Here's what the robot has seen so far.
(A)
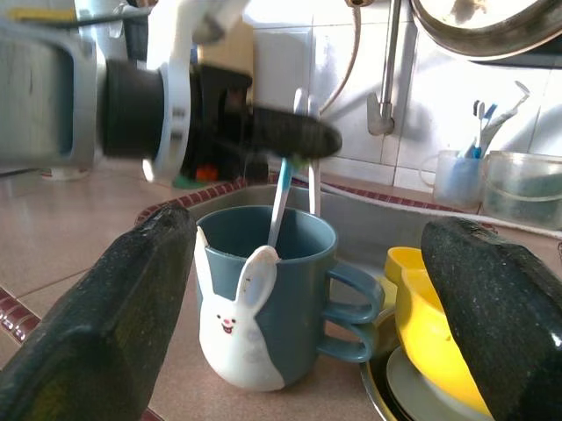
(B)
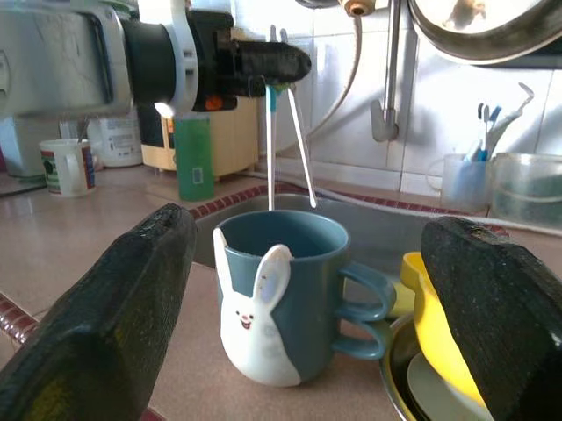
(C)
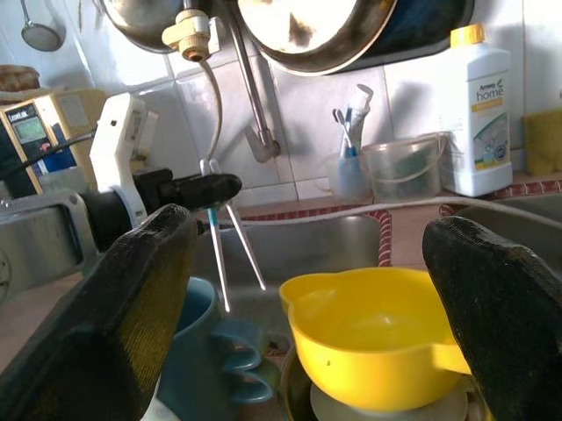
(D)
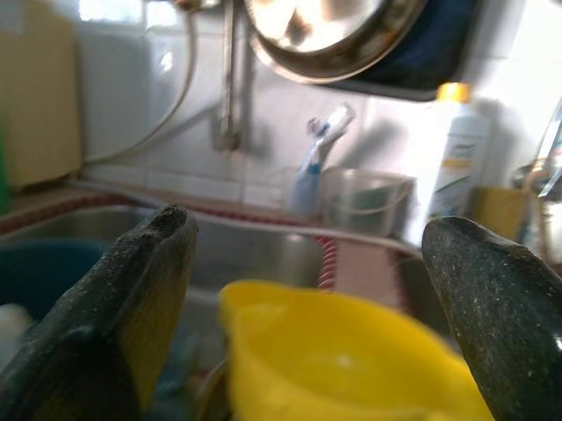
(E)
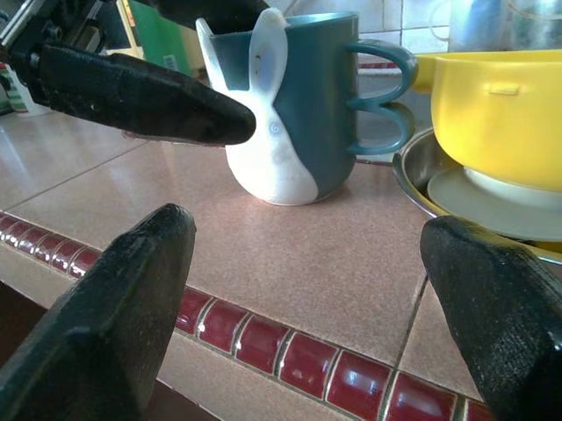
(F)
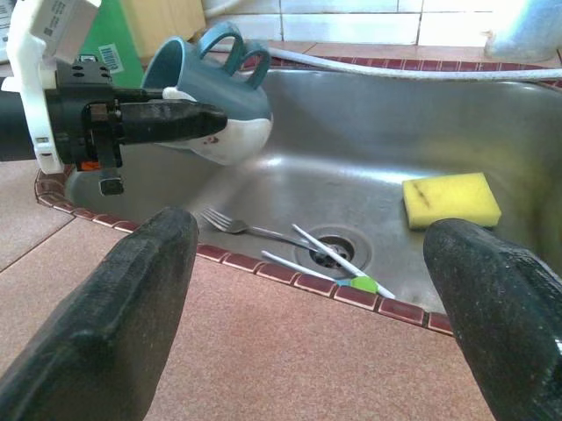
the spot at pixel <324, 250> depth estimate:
0.409 meters
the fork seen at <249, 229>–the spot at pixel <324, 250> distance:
0.101 meters
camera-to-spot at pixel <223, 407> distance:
0.125 meters
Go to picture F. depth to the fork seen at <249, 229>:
0.450 meters
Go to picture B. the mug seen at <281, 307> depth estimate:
0.186 meters
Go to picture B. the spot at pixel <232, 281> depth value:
0.192 meters
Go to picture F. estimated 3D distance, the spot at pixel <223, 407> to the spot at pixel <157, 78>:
0.247 meters
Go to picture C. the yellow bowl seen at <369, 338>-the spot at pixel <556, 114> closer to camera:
The yellow bowl seen at <369, 338>
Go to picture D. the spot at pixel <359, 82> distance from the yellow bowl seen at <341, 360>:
0.434 meters
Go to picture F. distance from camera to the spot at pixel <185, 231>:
0.089 meters
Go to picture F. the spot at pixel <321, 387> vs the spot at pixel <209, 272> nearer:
The spot at pixel <321, 387>
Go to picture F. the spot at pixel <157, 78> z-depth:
0.283 meters
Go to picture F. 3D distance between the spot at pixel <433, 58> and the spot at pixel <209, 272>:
0.374 meters
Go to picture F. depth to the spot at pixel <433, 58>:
0.407 meters
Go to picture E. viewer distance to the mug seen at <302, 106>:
0.167 meters
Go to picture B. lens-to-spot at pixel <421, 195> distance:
0.627 meters
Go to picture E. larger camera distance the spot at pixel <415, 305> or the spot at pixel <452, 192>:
The spot at pixel <452, 192>
